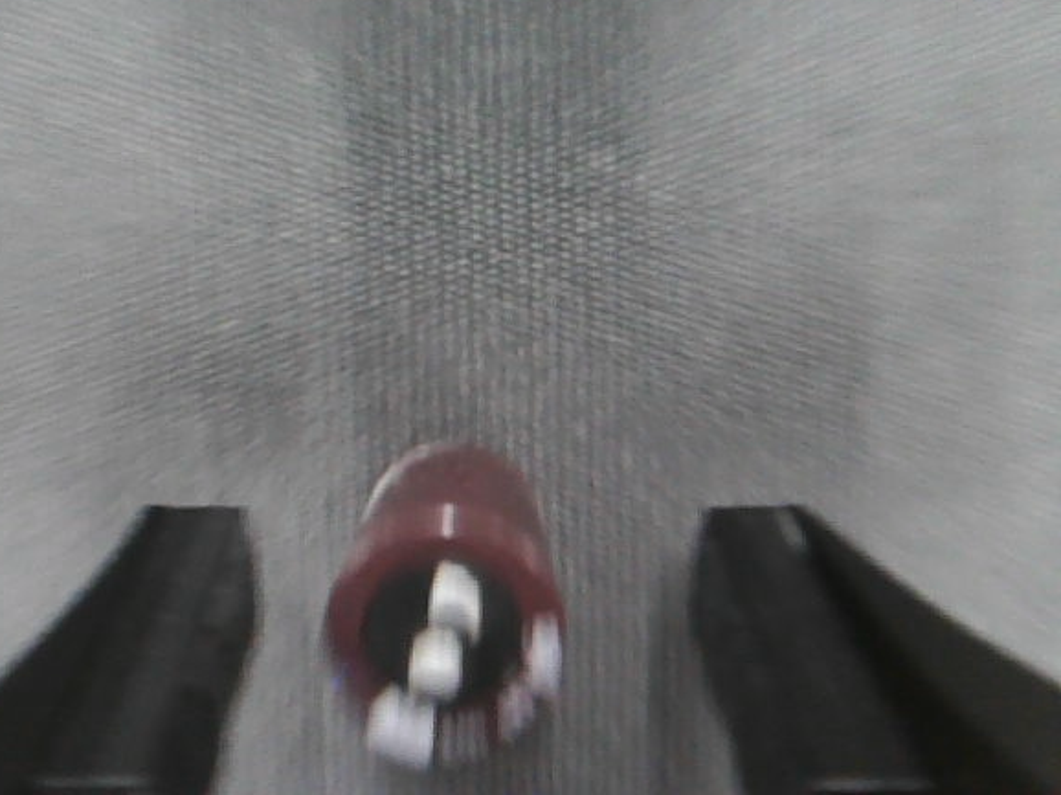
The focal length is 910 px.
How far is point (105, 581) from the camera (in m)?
0.10
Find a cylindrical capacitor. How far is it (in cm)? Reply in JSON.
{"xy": [446, 621], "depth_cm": 10.6}
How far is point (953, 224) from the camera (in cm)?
13.7
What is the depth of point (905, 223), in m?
0.14
